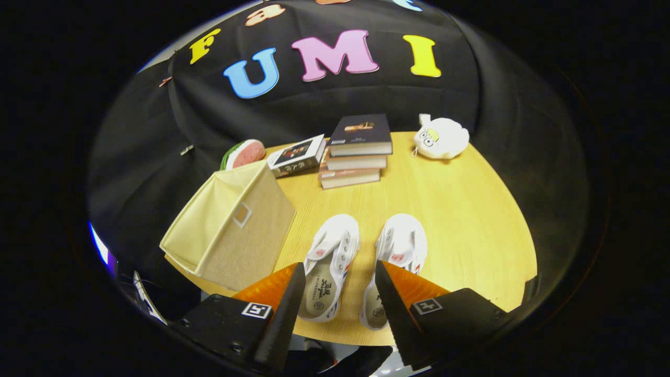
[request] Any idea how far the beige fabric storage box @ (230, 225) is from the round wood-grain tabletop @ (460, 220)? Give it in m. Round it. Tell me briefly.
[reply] 0.43 meters
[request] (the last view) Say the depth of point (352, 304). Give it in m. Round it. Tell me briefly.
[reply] 0.24 meters.
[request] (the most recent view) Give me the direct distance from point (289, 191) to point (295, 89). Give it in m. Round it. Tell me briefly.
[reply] It's about 0.58 meters.
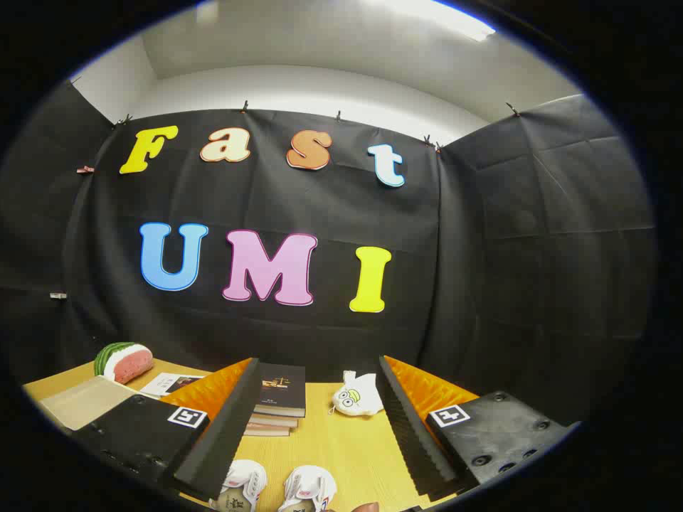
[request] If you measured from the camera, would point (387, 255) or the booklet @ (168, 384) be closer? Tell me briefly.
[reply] Should be the booklet @ (168, 384).
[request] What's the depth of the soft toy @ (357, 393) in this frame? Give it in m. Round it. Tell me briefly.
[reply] I'd say 0.54 meters.
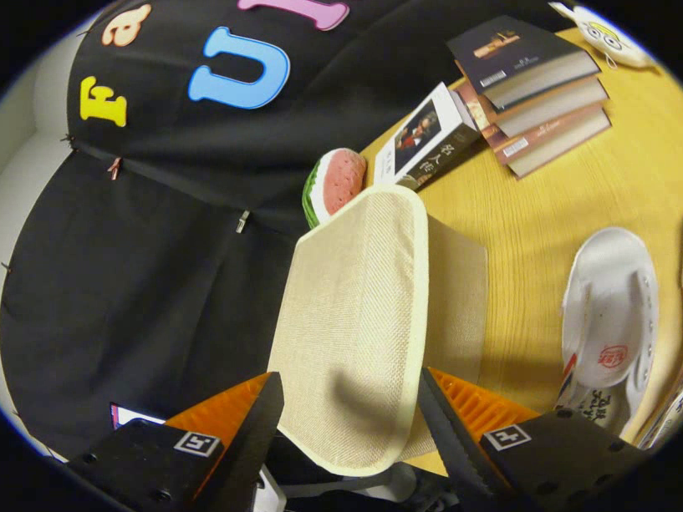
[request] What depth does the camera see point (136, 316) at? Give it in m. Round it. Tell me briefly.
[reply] Maybe 0.77 meters.
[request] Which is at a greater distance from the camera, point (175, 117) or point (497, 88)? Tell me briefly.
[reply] The farther one is point (175, 117).
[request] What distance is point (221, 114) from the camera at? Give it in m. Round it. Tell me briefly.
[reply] About 0.70 meters from the camera.
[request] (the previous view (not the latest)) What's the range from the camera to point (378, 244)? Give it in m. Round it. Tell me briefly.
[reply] Looks like 1.03 meters.
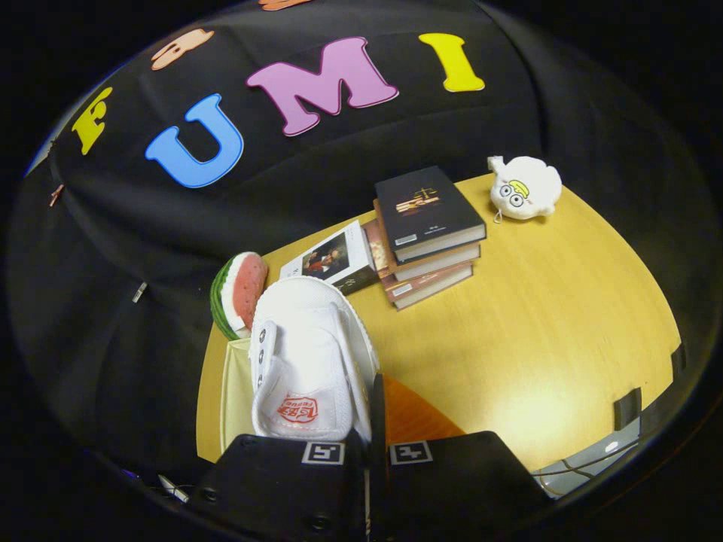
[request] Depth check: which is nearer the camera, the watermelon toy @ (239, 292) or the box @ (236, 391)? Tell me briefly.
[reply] The box is the nearer one.
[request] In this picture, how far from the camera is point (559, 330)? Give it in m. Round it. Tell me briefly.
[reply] About 0.30 meters from the camera.
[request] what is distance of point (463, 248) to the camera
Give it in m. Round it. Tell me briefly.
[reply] Somewhere near 0.40 meters.
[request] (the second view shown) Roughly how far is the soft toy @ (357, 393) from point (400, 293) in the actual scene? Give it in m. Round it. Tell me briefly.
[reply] Around 0.60 meters.
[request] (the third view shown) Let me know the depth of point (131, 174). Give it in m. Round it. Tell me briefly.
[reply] The depth is 0.87 meters.
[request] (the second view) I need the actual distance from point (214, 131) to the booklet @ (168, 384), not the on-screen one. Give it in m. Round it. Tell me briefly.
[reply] Roughly 1.21 meters in a straight line.
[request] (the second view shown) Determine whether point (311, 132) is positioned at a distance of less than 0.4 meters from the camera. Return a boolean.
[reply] False
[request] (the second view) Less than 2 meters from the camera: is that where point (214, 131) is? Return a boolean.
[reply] True
